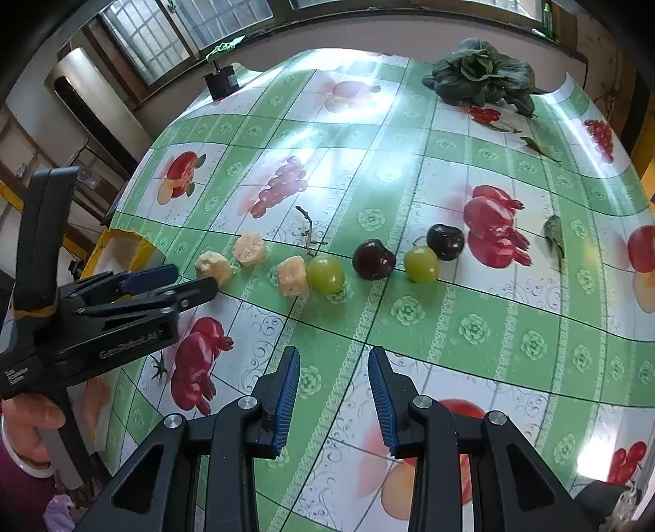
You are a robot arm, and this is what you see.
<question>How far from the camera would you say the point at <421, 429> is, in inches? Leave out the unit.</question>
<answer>2.6</answer>
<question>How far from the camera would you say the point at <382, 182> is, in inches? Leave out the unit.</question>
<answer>8.5</answer>
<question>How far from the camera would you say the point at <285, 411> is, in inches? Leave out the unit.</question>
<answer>3.2</answer>
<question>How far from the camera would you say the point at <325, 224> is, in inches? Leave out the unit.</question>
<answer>8.3</answer>
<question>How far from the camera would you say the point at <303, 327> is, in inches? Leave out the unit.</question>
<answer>7.1</answer>
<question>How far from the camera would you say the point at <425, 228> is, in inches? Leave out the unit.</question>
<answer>7.3</answer>
